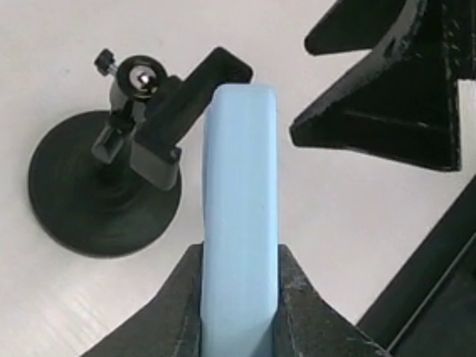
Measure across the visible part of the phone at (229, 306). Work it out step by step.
Physical size ≈ 1.2 cm
Opposite edges: (200, 306), (277, 307)
Apparent size = √((277 - 200)² + (307 - 306)²) = 77 px
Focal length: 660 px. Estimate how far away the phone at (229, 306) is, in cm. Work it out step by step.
Depth = focal length × physical size / apparent size = 660 × 1.2 / 77 = 10.3 cm
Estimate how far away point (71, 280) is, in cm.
46.7
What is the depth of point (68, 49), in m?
0.521
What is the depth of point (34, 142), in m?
0.489
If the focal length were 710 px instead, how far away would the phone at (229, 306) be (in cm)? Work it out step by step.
Depth = focal length × physical size / apparent size = 710 × 1.2 / 77 = 11.1 cm
